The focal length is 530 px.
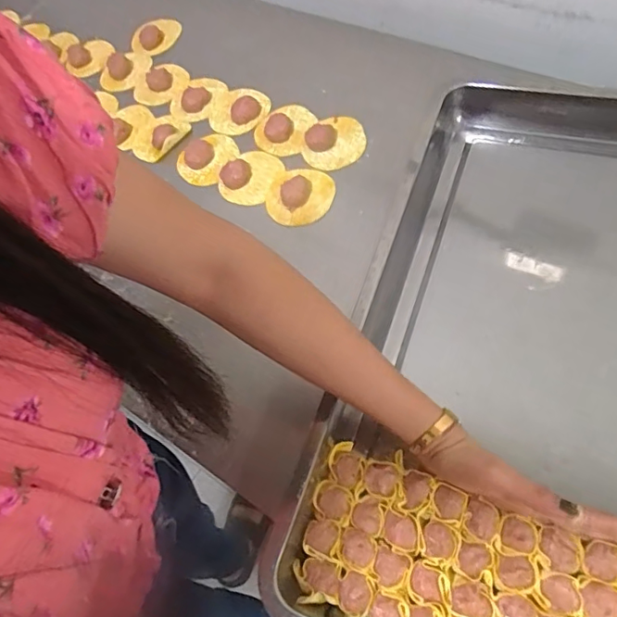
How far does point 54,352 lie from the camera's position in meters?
0.232

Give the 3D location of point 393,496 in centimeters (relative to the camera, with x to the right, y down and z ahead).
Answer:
(7.0, 15.5, 43.7)

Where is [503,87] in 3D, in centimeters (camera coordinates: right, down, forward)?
(22.0, -24.9, 59.5)

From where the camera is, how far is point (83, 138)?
0.263m

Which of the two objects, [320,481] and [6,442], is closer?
[6,442]

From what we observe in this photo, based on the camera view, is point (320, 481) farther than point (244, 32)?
No

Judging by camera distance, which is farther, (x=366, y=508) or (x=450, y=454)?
(x=366, y=508)

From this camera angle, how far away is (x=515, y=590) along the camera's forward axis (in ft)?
1.280

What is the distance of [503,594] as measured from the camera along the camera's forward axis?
0.391 m

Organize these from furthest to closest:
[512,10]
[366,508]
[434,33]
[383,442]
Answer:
[434,33] → [512,10] → [383,442] → [366,508]

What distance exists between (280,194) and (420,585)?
0.436 m

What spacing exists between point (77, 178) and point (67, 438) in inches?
4.96

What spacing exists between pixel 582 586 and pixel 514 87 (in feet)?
1.630

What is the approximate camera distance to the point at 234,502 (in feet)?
4.196

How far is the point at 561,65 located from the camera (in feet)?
2.197

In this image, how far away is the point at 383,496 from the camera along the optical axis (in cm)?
43.9

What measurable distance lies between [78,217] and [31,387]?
94mm

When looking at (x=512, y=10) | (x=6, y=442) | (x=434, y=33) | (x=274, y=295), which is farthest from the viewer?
(x=434, y=33)

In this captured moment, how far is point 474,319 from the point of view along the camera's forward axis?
1.726ft

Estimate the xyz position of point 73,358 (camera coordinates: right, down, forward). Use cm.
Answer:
(-10.8, 2.3, 24.3)

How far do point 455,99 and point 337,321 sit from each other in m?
0.368

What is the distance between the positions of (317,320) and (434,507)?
0.184 m

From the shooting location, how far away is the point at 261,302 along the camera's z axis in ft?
1.240
